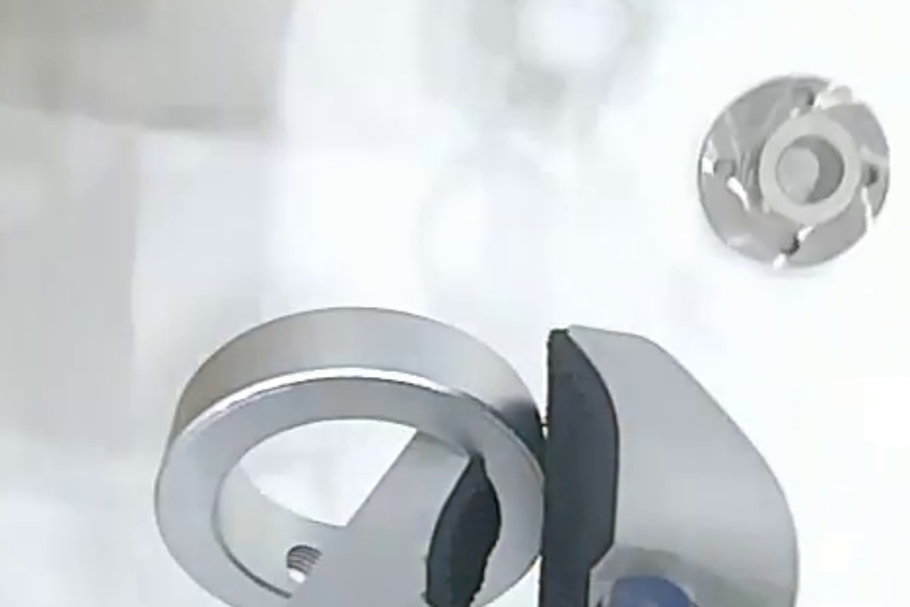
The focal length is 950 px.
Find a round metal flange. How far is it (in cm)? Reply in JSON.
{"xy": [792, 158], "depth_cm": 28.7}
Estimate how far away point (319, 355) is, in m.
0.114
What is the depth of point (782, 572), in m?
0.095
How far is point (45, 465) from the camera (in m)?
0.315
